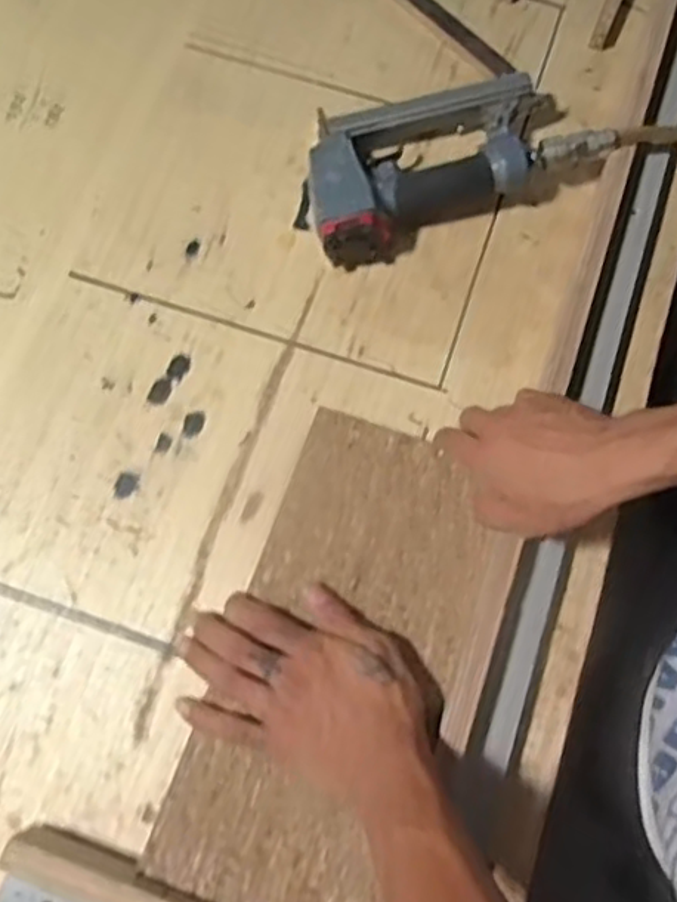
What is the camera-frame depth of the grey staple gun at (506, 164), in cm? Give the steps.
Edge pixels: (330, 263), (612, 132)
True span parallel to the image plane ≈ 25.3 cm
Span in pixels = √((612 - 330)² + (263 - 132)²) = 311 px
Focal length ≈ 840 px
Depth = focal length × true span / span in pixels = 840 × 25.3 / 311 = 68.3 cm
